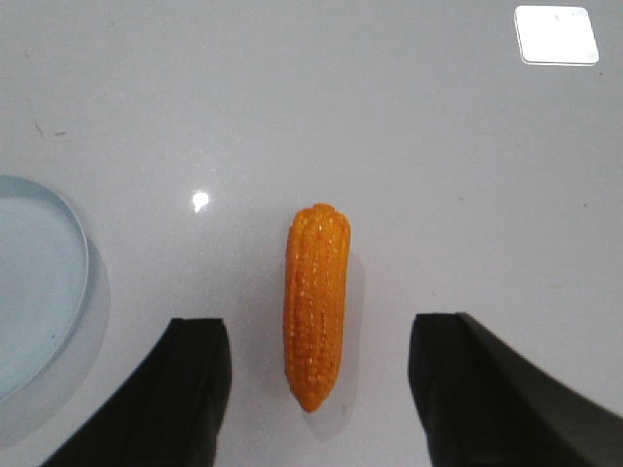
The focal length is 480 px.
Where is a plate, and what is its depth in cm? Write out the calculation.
Position in the image: (44, 250)
Opposite edges: (44, 187), (44, 368)
Apparent size = 368 − 187 = 181 px
Actual size ≈ 14.2 cm
Depth = focal length × actual size ÷ apparent size = 480 × 14.2 ÷ 181 = 37.7 cm
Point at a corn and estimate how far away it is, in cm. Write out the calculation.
Position in the image: (318, 240)
Opposite edges: (307, 410), (321, 205)
Apparent size = √((321 − 307)² + (410 − 205)²) = 205 px
Actual size ≈ 13.9 cm
Depth = focal length × actual size ÷ apparent size = 480 × 13.9 ÷ 205 = 32.5 cm
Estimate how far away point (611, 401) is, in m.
0.33
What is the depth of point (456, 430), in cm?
8.2
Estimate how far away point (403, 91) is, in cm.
44.9
